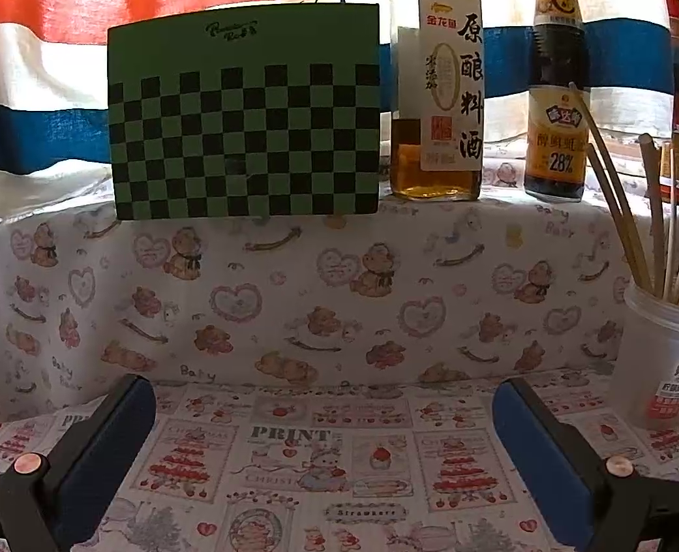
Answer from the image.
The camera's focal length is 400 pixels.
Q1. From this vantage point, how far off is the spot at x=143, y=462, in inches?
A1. About 8.5 inches.

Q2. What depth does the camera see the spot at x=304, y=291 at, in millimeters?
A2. Depth: 275 millimeters.

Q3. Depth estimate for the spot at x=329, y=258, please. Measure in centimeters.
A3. 26.9 centimeters from the camera.

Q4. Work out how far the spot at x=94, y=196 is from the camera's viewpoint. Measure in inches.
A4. Roughly 11.3 inches from the viewpoint.

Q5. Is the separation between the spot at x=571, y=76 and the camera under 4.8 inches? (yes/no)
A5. No.

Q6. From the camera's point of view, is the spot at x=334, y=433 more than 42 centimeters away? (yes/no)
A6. No.

